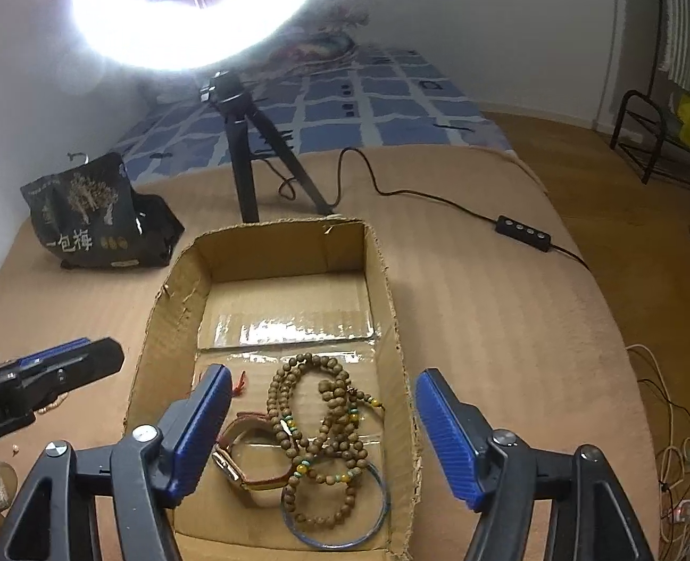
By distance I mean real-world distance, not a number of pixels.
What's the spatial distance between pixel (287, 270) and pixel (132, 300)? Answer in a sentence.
Measured point to point, pixel (287, 270) and pixel (132, 300) are 18.8 centimetres apart.
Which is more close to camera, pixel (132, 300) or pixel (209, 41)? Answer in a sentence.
Between pixel (209, 41) and pixel (132, 300), the nearer to the camera turns out to be pixel (209, 41).
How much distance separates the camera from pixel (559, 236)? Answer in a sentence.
From the lens, pixel (559, 236) is about 34.1 centimetres away.
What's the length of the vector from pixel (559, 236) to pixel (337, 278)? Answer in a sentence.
Measured point to point, pixel (559, 236) and pixel (337, 278) are 28.2 centimetres apart.
